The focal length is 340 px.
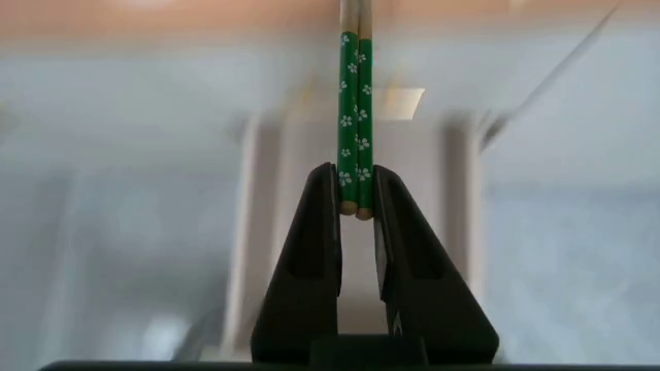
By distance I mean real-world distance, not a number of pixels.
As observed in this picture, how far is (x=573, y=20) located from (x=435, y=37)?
98 mm

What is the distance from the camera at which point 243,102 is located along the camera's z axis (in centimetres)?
41.4

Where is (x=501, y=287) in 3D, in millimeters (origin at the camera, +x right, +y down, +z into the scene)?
(450, 262, 873)

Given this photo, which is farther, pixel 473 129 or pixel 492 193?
pixel 492 193

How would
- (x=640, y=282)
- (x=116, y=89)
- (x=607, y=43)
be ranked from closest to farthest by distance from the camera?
(x=607, y=43) → (x=116, y=89) → (x=640, y=282)

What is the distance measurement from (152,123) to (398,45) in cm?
39.5

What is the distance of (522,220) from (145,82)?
900 mm

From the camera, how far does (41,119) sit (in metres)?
0.525

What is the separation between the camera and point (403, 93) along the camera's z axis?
0.385m

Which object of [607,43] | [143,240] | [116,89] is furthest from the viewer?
[143,240]

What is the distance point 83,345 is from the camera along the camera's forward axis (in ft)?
3.538

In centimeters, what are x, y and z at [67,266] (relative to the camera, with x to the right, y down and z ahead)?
(-86.2, 26.7, 112.0)

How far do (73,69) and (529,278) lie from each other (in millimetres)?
1000

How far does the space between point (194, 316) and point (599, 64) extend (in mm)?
1091

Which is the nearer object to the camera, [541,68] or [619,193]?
[541,68]

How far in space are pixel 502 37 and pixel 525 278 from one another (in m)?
0.786

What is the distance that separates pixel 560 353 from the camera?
826 mm

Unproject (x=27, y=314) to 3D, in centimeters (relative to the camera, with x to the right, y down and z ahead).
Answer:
(-92.6, 39.8, 104.5)

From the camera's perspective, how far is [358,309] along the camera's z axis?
21.60 inches

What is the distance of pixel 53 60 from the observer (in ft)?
1.093

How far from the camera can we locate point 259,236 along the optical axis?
57.4 cm

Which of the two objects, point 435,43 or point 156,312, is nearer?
point 435,43

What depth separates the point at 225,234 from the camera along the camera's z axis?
103.7 cm
